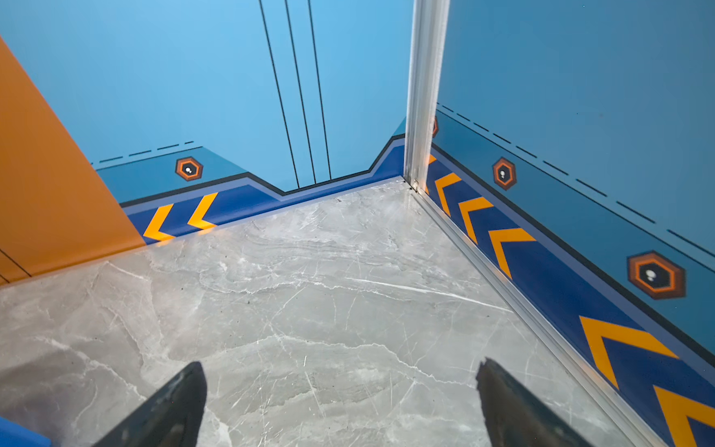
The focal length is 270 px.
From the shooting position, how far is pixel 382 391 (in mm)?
310

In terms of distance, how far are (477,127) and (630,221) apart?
0.23 m

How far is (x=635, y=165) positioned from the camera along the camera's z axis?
27.3 cm

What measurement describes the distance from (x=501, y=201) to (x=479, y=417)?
28.2 cm

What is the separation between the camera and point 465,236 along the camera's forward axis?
0.54 metres

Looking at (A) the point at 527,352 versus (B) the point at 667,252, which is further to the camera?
(A) the point at 527,352

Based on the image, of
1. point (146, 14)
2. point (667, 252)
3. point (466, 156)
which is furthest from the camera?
point (466, 156)

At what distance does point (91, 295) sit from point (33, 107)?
27.0cm

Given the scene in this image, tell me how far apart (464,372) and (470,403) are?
2.9 cm

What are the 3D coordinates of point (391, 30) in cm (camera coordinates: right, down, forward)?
(5.7, -31.1, 46.8)

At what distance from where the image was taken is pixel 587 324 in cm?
36.0

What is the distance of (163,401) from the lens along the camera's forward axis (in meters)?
0.07

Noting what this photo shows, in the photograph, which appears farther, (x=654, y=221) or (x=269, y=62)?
(x=269, y=62)

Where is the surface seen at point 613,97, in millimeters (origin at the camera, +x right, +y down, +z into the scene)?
(243, -113, 274)

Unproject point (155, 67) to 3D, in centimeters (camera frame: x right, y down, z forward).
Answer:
(-29.5, -21.3, 37.8)

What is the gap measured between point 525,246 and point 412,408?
0.27 m

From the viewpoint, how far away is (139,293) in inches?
16.44

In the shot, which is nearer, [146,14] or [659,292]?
[659,292]

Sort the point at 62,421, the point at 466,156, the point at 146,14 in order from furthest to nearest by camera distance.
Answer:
1. the point at 466,156
2. the point at 146,14
3. the point at 62,421

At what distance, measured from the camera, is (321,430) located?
0.28m

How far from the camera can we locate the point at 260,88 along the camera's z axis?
17.53 inches

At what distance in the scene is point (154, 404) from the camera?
0.07 meters

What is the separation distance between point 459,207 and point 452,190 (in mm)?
35
